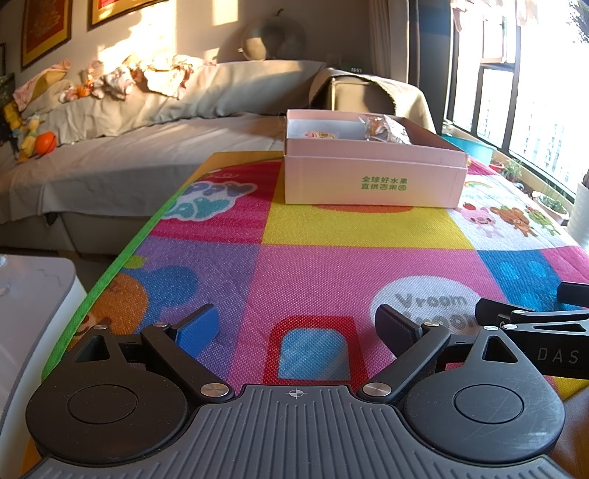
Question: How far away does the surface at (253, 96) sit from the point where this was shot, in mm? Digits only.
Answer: 1132

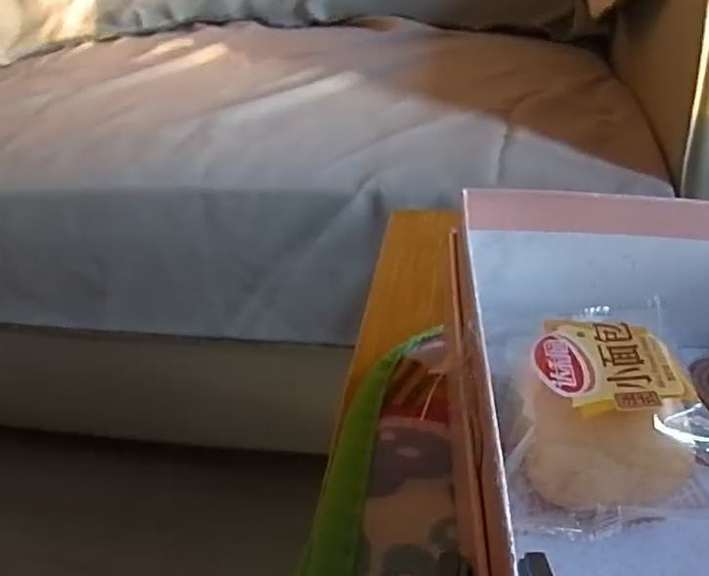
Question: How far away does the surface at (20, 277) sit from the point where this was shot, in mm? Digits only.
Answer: 774

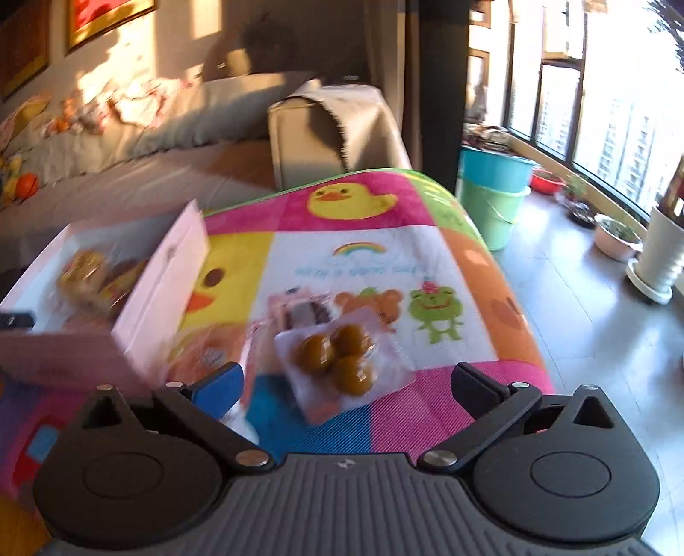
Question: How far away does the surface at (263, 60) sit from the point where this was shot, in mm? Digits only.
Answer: 1062

